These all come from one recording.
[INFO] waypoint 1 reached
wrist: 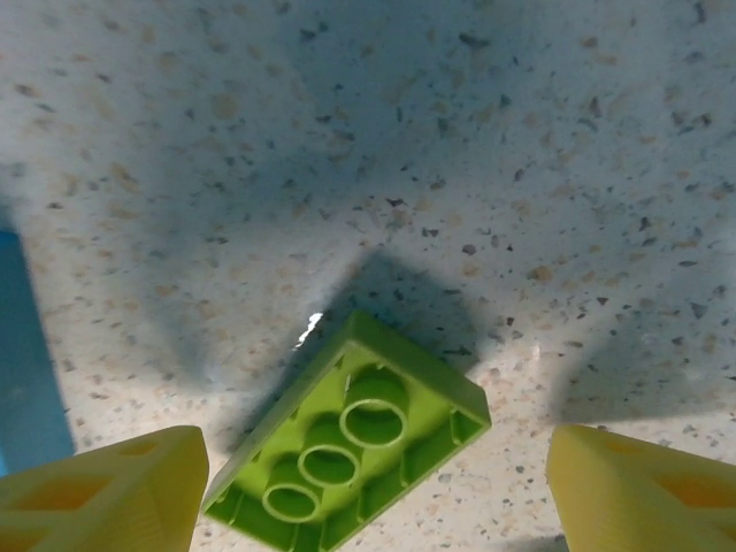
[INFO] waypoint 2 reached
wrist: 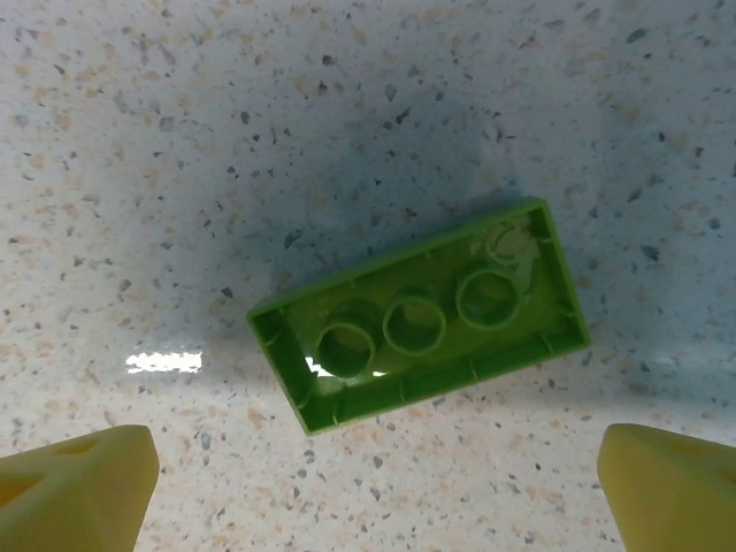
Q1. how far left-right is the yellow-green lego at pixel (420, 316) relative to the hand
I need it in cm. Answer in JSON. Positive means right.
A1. {"right_cm": 1.0}

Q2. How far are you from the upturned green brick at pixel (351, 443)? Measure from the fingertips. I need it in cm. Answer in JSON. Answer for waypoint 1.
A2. {"answer_cm": 0.5}

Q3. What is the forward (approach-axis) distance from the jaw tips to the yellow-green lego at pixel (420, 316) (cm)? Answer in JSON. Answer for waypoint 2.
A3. {"answer_cm": 1.7}

